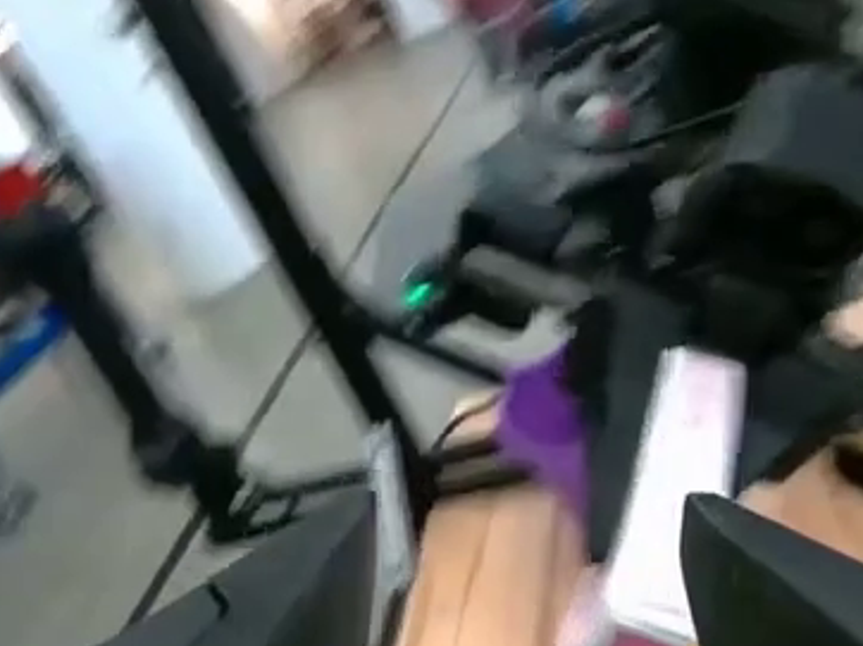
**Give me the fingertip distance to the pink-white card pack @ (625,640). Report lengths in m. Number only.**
0.053

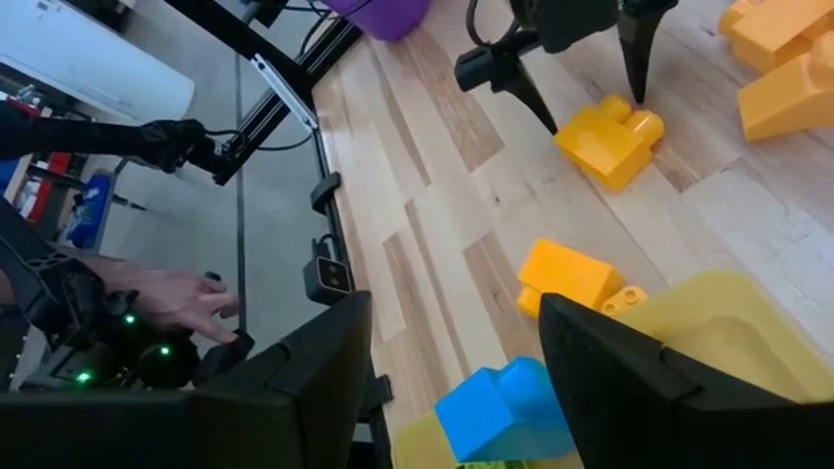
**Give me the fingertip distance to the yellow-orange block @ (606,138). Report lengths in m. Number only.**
0.275

